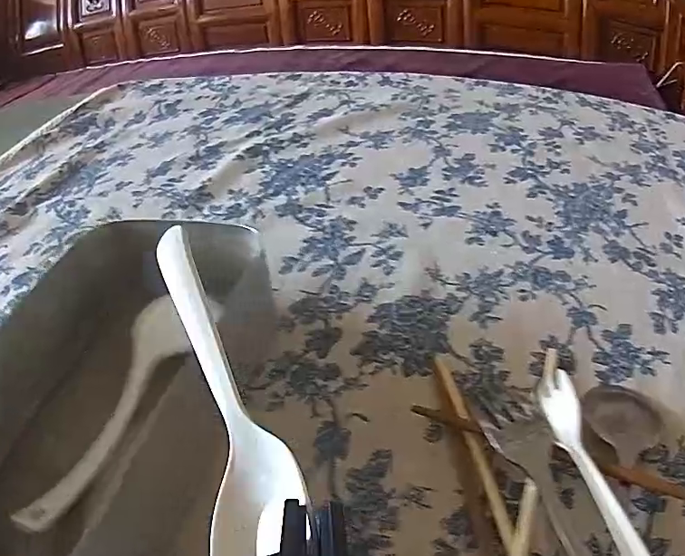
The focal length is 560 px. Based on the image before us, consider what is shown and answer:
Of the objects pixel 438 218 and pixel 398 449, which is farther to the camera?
pixel 438 218

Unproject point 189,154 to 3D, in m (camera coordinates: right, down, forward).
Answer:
(-0.144, -0.123, 0.518)

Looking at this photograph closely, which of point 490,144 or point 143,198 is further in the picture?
point 490,144

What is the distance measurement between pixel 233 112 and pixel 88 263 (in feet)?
1.11

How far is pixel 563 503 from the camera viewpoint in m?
0.21

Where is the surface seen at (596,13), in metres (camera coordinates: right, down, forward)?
(0.559, -0.614, 1.055)

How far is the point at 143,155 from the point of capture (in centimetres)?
53.6

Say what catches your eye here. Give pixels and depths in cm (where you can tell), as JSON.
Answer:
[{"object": "white spoon", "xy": [217, 388]}, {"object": "tabletop", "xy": [495, 208], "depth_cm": 39.8}]

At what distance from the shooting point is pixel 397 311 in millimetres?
310

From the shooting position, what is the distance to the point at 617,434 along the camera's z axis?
0.23 metres

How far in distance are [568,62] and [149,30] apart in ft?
3.59

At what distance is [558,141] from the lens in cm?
49.2

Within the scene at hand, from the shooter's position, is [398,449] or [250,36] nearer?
[398,449]

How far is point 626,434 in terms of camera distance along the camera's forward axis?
0.745 ft

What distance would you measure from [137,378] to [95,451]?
0.04 meters

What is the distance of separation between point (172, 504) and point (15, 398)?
121mm

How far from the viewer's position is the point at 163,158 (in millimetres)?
524

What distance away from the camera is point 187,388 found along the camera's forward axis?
0.702 ft
